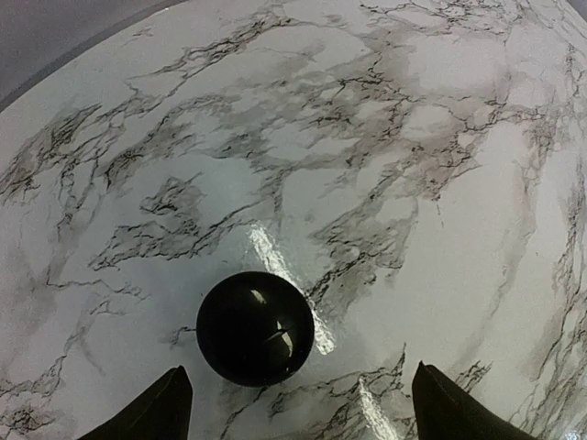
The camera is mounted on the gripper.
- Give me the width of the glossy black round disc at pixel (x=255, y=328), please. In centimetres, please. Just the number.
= 4.8
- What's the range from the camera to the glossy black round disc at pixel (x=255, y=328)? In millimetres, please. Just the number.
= 116
